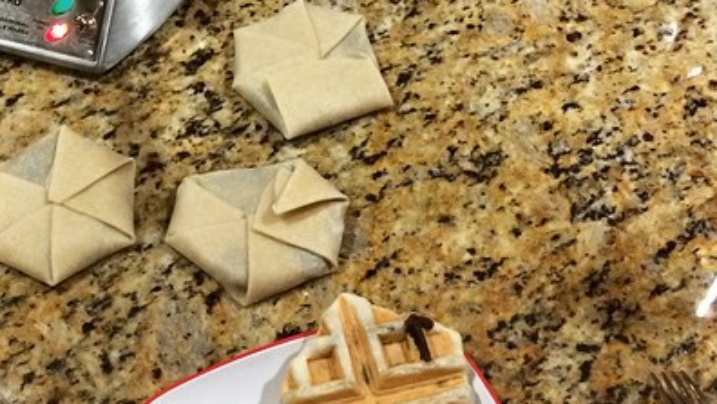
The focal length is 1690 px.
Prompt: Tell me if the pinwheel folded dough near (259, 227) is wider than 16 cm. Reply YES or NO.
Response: NO

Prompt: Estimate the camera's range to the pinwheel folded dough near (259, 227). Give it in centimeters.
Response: 107.1 cm

